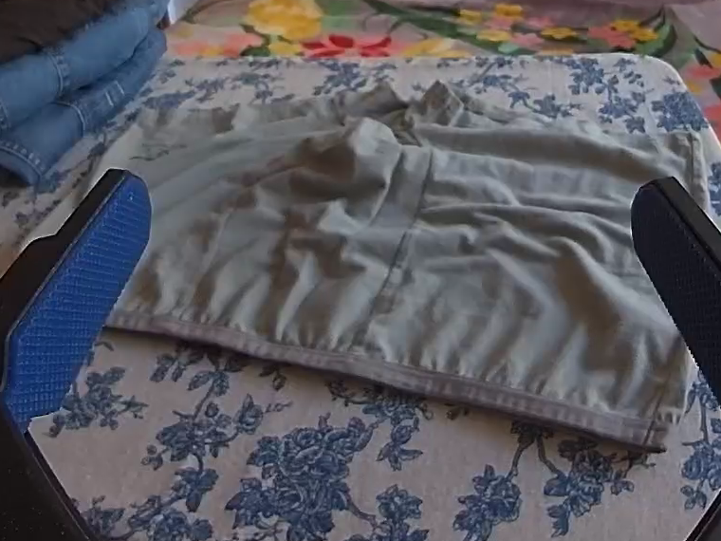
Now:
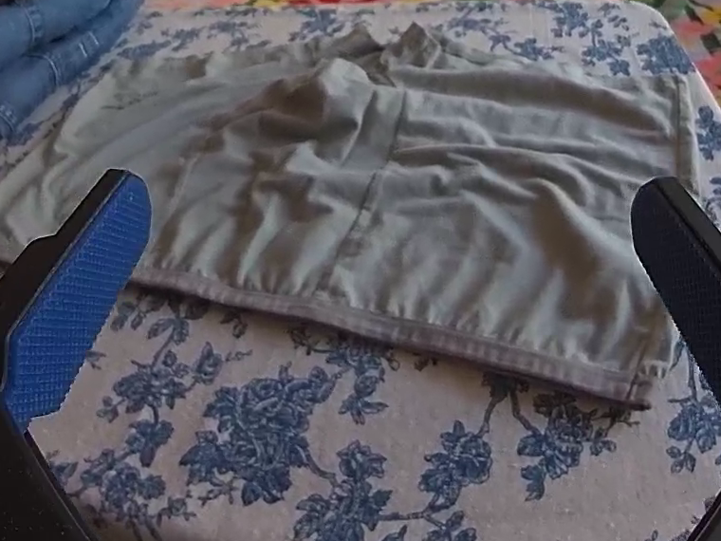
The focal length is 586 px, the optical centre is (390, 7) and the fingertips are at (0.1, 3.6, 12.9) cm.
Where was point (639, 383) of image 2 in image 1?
[656, 428]
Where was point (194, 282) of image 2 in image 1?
[232, 336]
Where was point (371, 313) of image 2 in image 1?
[405, 367]
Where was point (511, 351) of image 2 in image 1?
[538, 401]
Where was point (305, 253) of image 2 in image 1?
[340, 310]
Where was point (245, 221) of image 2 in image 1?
[280, 277]
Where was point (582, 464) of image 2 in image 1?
[603, 503]
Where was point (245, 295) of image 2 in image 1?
[283, 350]
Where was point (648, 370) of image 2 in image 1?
[664, 417]
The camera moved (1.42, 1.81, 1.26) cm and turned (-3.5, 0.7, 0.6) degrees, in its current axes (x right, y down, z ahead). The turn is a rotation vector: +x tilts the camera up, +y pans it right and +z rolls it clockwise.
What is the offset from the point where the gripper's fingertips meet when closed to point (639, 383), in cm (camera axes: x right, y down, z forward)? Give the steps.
Match in image 1: (656, 428)
Lens distortion: too large to triangulate
Depth by eye ≈ 17.3 cm
Right of the camera ≈ 9.4 cm
Down from the camera ≈ 14.2 cm
Offset = (right, down, depth) − fingertips = (9.4, 14.2, 17.3) − (0.1, 3.6, 12.9) = (9.3, 10.6, 4.4) cm
If I closed now, would that point be between the fingertips? no
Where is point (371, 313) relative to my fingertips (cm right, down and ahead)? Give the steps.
Match in image 1: (405, 367)
Lens distortion: too large to triangulate
Depth by eye ≈ 22.8 cm
Right of the camera ≈ -0.8 cm
Down from the camera ≈ 13.2 cm
Offset = (right, down, depth) − fingertips = (-0.8, 13.2, 22.8) − (0.1, 3.6, 12.9) = (-0.9, 9.6, 9.9) cm
If I closed now, would that point be between the fingertips? no
